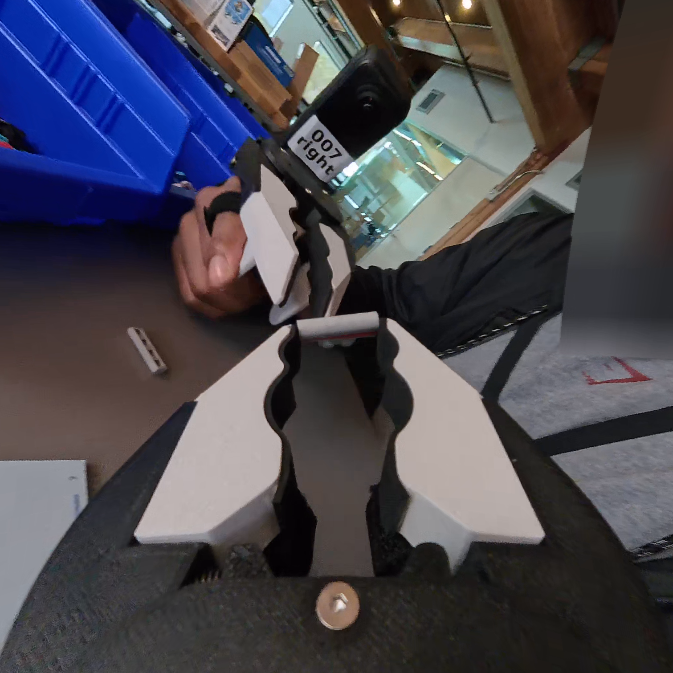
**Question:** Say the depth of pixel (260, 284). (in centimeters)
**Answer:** I'd estimate 26.5 centimeters.

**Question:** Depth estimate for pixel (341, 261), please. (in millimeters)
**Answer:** It's about 219 millimeters away.

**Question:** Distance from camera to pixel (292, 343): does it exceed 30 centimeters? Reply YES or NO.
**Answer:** NO.

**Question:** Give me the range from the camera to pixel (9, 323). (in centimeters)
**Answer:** 16.7 centimeters or so.

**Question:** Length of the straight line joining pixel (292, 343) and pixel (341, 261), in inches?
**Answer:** Roughly 4.2 inches in a straight line.

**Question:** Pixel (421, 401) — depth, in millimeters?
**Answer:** The depth is 92 millimeters.

